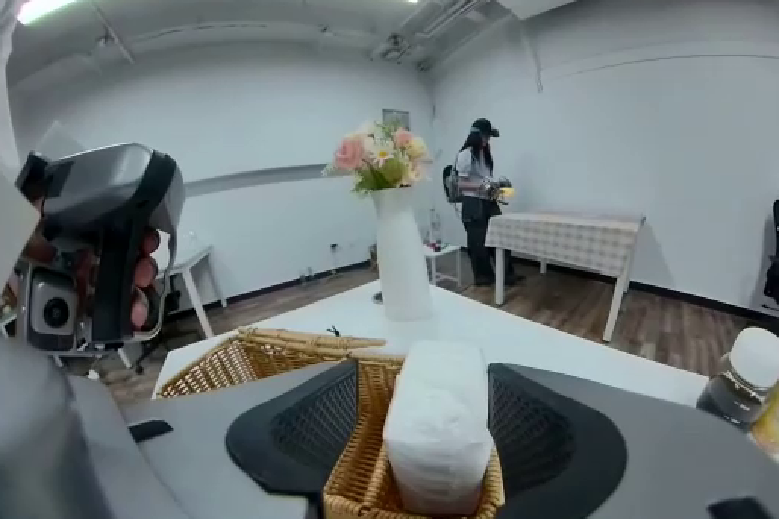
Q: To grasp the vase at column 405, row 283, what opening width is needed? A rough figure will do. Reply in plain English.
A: Width-wise, the vase at column 405, row 283 comes in at 8 centimeters.
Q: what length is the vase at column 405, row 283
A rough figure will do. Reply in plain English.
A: The overall length of the vase at column 405, row 283 works out to 23 centimeters.
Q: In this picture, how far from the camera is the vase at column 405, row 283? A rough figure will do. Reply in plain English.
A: The vase at column 405, row 283 appears at a camera distance of 39 centimeters.
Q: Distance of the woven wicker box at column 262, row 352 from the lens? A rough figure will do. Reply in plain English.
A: Seen from the camera, the woven wicker box at column 262, row 352 lies at a depth of 23 centimeters.
